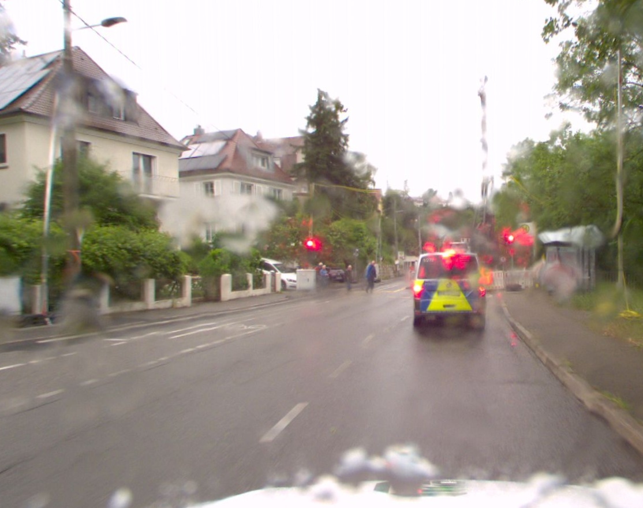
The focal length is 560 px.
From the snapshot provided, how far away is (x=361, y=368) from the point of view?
8355 millimetres

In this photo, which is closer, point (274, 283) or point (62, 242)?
point (62, 242)

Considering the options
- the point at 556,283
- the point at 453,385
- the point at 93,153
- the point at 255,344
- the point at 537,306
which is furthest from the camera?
the point at 93,153

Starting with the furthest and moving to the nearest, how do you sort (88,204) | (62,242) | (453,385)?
(88,204) > (62,242) > (453,385)

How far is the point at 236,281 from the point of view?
2717 cm

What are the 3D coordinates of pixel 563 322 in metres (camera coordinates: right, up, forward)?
(5.94, -1.65, 12.83)

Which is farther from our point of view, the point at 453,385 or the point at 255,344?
the point at 255,344

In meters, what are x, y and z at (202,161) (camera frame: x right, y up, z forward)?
(-8.79, 7.06, 46.04)

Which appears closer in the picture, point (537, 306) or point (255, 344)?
point (255, 344)

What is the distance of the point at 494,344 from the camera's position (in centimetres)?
1063

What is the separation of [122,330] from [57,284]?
335 centimetres

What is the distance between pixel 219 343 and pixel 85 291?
322 inches

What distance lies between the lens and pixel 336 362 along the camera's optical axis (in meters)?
8.93

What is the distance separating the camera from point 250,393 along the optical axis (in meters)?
6.88

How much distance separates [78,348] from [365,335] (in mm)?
5480

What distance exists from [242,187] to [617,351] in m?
42.3

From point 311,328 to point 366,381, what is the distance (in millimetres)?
6668

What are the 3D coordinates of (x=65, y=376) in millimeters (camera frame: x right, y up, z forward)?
(-3398, -1665, 8323)

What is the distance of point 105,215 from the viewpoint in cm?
2315

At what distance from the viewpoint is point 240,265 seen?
27791 mm

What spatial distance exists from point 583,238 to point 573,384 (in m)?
15.4

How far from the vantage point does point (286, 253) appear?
37358mm

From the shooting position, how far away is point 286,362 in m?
9.07
